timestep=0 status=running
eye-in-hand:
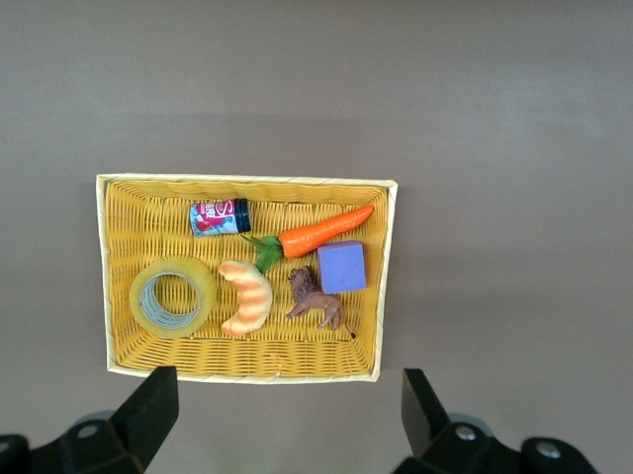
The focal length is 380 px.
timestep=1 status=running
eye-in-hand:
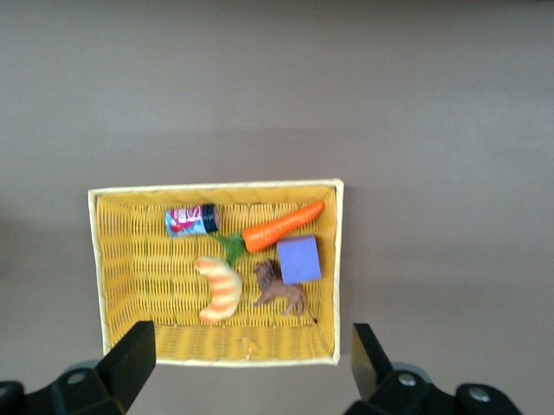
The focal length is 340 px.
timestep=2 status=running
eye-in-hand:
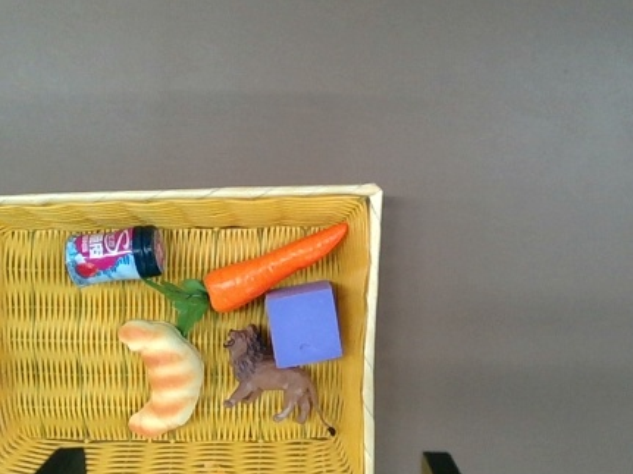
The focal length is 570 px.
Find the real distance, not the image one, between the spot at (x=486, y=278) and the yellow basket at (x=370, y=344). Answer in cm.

15.3 centimeters

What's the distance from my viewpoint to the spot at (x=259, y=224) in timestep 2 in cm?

52.2 centimeters

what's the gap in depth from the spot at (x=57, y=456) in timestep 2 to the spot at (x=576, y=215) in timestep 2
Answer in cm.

40.8 centimeters

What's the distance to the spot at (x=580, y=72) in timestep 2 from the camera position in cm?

53.5 centimeters

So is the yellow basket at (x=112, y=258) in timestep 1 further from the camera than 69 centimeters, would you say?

no

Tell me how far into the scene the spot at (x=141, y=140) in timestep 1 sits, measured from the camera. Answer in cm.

56.6 centimeters

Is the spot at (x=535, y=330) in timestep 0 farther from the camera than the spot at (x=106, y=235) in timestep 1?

yes

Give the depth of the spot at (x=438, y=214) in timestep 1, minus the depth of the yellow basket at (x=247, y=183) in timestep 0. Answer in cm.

7.7 centimeters

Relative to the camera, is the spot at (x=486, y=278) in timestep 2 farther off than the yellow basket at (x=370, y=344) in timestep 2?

yes

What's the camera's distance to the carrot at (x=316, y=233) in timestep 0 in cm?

53.4 centimeters

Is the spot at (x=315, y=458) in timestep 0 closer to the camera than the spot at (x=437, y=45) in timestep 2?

no

